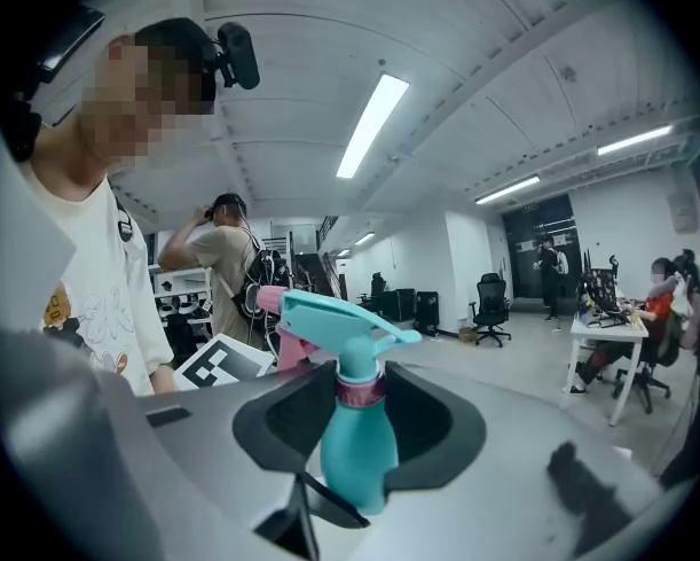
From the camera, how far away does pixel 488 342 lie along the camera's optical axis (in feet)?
7.752

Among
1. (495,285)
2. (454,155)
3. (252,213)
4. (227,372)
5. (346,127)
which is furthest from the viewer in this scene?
(252,213)

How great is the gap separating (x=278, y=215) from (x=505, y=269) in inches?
222.20

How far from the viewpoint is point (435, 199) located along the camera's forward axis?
303.1cm

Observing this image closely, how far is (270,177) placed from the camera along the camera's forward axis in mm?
2179

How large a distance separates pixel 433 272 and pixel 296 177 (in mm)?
3048

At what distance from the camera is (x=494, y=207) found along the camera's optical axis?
3.316 metres

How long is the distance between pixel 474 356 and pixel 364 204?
10.342 feet

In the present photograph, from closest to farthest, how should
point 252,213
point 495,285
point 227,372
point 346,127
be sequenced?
point 227,372 < point 346,127 < point 495,285 < point 252,213

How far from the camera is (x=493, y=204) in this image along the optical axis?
10.509 ft

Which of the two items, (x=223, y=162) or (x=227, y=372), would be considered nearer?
(x=227, y=372)

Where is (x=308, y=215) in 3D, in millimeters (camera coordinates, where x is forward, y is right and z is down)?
(3288, -830, -1298)

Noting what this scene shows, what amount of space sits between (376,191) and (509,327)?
3707 millimetres

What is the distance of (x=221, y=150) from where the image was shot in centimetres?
132.6

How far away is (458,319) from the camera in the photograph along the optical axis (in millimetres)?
2851

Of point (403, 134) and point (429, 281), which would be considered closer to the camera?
point (403, 134)

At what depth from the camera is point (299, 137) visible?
151.7cm

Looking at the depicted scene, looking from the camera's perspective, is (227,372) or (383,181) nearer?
(227,372)

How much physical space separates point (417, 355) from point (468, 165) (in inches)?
126.78

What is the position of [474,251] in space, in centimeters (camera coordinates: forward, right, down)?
(307.0, 259.2, -59.8)

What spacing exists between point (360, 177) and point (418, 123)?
122.6cm

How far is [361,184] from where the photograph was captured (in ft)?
8.810

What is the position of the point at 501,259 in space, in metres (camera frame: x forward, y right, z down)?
(3.449, 3.796, -0.518)
